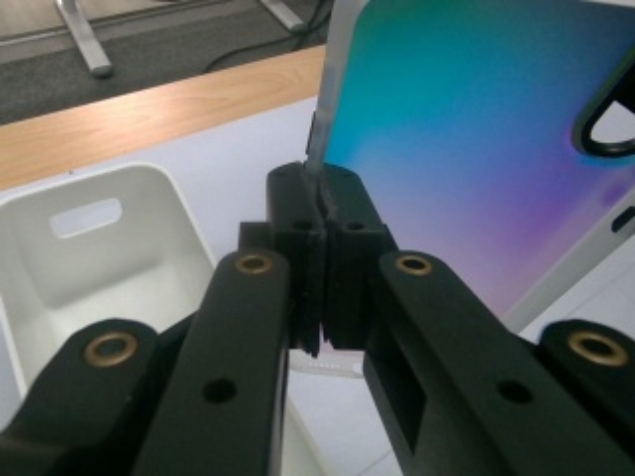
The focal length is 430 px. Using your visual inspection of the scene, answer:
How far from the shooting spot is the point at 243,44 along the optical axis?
1585 mm

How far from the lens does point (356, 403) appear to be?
11.06 inches

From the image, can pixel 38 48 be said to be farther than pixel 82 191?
Yes

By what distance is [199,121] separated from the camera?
1.389 feet

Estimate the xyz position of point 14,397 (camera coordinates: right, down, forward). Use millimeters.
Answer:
(-178, 94, 237)

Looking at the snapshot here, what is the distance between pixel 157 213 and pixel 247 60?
142.8 centimetres

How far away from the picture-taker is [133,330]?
64 millimetres

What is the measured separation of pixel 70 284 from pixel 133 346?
0.809ft

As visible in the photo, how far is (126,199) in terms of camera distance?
24.5 centimetres

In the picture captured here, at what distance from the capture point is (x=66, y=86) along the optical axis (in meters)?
1.284

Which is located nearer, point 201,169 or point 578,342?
point 578,342

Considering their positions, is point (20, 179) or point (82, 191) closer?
point (82, 191)

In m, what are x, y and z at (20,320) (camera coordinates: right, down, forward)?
(-0.146, 0.041, 0.199)

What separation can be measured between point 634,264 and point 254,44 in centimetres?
150.1

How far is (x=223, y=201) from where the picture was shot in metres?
0.349

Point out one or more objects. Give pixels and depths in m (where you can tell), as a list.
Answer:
- phone case (495, 149)
- bin (98, 268): 0.273 m

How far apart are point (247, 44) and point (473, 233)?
1.641m

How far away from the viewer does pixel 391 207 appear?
0.141 m
